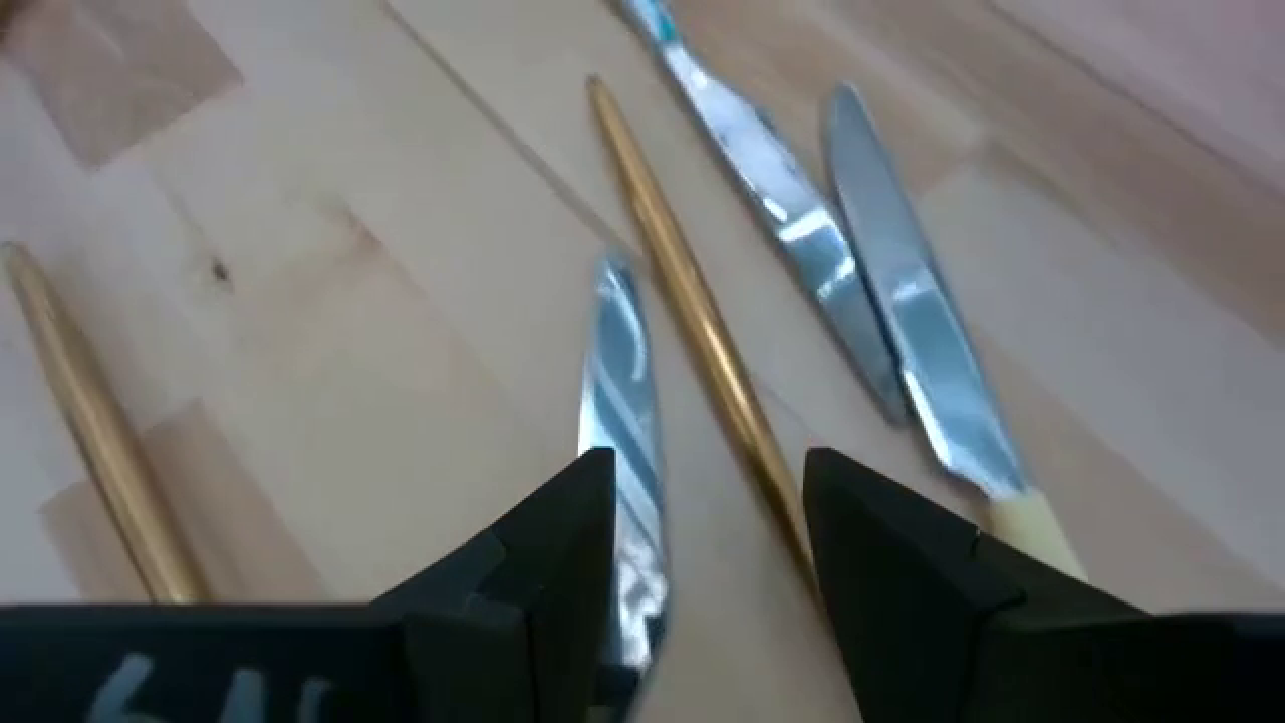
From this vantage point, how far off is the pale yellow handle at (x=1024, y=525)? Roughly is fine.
13 centimeters
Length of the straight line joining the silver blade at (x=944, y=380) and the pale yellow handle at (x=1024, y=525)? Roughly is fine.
3 centimeters
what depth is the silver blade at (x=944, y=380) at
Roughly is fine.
14 centimeters
